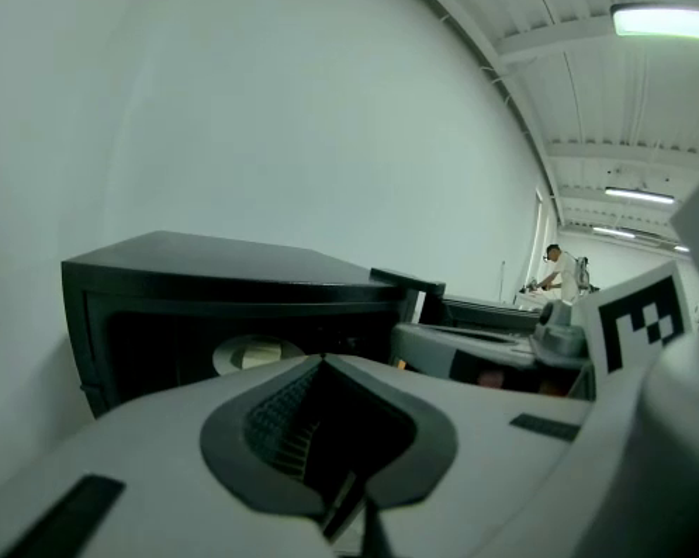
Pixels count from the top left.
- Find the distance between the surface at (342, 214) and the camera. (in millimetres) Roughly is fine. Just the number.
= 743
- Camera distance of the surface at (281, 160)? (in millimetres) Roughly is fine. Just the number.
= 566
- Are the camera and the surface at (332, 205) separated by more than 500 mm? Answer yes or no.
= Yes
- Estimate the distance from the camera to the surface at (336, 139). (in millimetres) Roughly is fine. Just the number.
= 647
